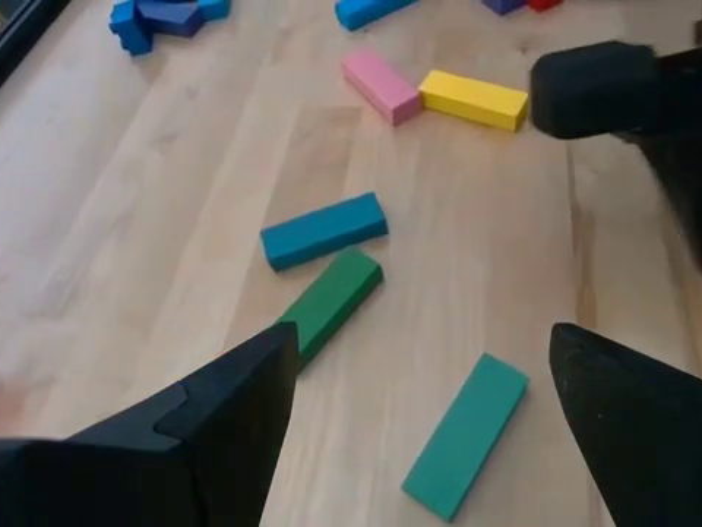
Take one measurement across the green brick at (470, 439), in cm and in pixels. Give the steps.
Real span ≈ 2.4 cm
Endpoints: (440, 422), (490, 450)
Apparent span = sqrt((490 - 440)^2 + (450 - 422)^2) = 57 px
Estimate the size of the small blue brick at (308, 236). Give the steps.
Real span ≈ 7.2 cm
Endpoints: (264, 252), (382, 211)
Apparent span = sqrt((382 - 264)^2 + (252 - 211)^2) = 125 px
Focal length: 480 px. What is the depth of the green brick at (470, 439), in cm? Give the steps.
Distance = focal length * real span / apparent span = 480 * 2.4 / 57 = 20.2 cm
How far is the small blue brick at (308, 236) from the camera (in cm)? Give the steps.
Distance = focal length * real span / apparent span = 480 * 7.2 / 125 = 27.6 cm
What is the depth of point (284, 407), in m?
0.10
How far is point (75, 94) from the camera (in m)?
0.41
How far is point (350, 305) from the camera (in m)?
0.26
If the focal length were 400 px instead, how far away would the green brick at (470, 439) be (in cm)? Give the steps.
Distance = focal length * real span / apparent span = 400 * 2.4 / 57 = 16.8 cm
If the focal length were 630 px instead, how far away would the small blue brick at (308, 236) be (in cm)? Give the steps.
Distance = focal length * real span / apparent span = 630 * 7.2 / 125 = 36.3 cm
